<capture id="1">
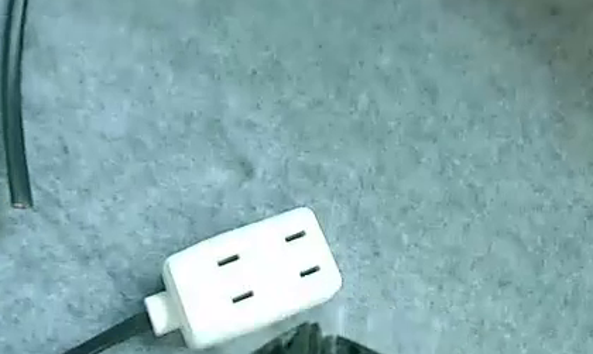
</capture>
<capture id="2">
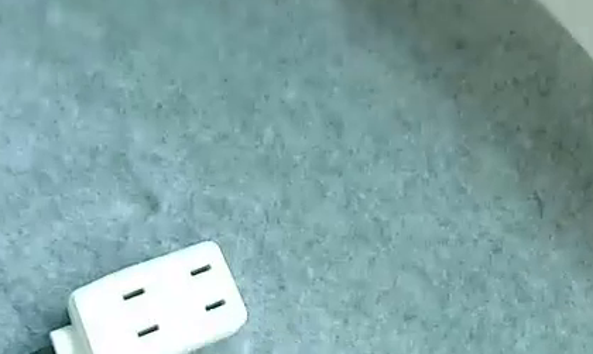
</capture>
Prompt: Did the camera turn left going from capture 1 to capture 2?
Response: no

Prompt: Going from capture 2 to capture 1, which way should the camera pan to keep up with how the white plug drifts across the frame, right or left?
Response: right

